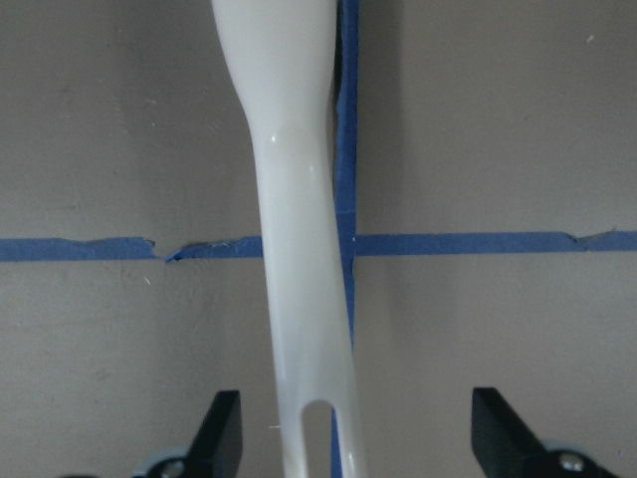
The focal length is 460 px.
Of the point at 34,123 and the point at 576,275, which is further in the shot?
the point at 576,275

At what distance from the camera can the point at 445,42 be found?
19.4cm

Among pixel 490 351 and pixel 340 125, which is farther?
pixel 490 351

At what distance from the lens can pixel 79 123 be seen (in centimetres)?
18.9

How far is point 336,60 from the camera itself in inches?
7.55

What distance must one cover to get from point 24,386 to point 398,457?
0.600ft

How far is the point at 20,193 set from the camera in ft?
0.634

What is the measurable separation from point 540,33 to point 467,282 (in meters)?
0.113

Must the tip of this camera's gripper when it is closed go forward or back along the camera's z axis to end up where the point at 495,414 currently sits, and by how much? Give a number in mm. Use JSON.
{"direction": "back", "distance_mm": 30}

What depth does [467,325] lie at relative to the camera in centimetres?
22.2

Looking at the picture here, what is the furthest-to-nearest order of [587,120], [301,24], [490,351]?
[490,351]
[587,120]
[301,24]

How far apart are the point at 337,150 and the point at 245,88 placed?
0.067m

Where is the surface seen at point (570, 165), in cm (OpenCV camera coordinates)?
(11.2, -3.2, 20.9)

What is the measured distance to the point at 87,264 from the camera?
202mm

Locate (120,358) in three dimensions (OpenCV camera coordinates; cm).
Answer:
(-9.4, 5.6, 21.2)

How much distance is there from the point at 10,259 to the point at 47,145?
5.3cm

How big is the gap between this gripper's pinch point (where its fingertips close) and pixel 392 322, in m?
0.065

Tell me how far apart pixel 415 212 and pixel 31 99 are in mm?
168

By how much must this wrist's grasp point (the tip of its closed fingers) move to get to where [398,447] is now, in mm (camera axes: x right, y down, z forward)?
(27, 47, 73)

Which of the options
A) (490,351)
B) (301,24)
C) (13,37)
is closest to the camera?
(301,24)

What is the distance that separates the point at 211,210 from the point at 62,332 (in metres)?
0.088

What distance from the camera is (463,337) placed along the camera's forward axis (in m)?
0.223

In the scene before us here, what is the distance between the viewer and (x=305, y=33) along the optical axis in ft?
0.454

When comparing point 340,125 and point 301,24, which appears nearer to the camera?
point 301,24

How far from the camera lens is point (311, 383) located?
0.135 meters

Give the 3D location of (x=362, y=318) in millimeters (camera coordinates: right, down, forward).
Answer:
(18, 39, 217)

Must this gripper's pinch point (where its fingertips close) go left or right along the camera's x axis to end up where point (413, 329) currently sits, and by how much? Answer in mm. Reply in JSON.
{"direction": "right", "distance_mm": 32}
